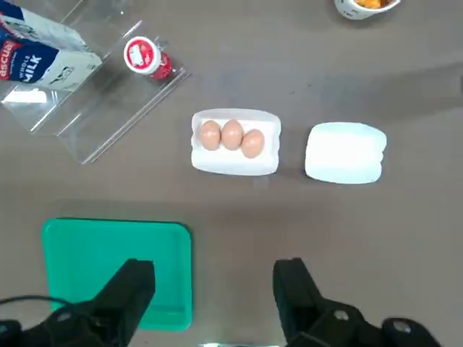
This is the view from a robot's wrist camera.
The width of the white snack box at (345, 152) is 14.5 centimetres.
In camera coordinates, the milk carton at (40, 58) has a depth of 35.3 centimetres.
The Euclidean distance from the milk carton at (40, 58) to the white snack box at (345, 152) measures 50.8 centimetres.
